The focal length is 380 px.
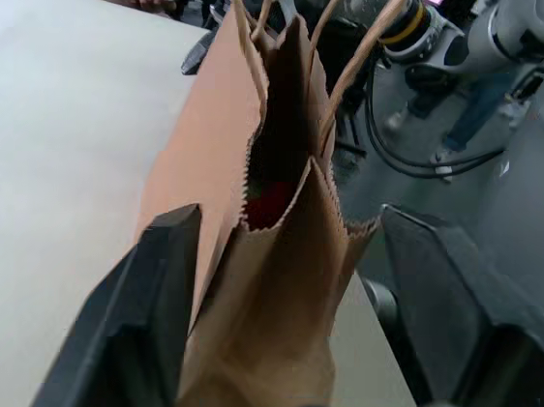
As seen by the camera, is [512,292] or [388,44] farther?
[388,44]

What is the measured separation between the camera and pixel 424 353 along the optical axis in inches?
3.46

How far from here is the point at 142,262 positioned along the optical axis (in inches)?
2.77

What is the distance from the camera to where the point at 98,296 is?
0.067m

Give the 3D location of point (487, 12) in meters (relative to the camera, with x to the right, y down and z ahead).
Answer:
(0.209, -0.187, 0.371)

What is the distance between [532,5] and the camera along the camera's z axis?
0.312 metres

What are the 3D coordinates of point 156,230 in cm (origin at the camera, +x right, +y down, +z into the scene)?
(-2.4, 0.6, 7.8)

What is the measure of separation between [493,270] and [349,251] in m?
0.028

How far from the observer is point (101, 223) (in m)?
0.227

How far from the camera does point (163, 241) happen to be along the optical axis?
74mm

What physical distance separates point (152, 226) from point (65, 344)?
27 mm

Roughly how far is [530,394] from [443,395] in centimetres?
1.8

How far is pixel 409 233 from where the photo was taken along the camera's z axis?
0.084 meters

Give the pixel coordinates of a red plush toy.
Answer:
(267, 206)

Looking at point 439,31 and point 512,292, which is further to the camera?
point 439,31

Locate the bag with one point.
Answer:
[271, 341]

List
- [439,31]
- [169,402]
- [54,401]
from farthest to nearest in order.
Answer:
[439,31] > [169,402] > [54,401]

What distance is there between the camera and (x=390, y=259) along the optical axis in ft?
0.298
